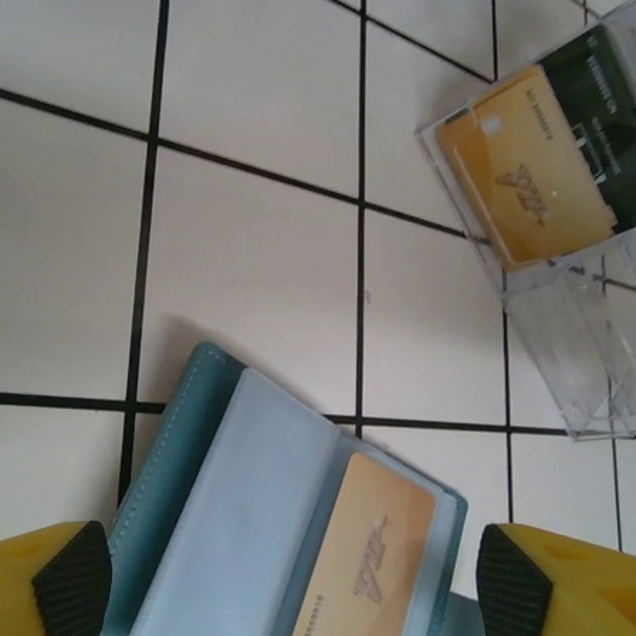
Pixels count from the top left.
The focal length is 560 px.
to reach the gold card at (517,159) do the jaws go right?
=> yes
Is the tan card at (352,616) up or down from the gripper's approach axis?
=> down
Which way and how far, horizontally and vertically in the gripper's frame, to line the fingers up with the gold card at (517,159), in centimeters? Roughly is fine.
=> right 11 centimeters and up 3 centimeters
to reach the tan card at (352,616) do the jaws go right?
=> yes
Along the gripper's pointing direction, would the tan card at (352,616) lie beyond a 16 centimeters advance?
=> no
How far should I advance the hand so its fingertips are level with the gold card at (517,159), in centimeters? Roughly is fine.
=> 22 centimeters
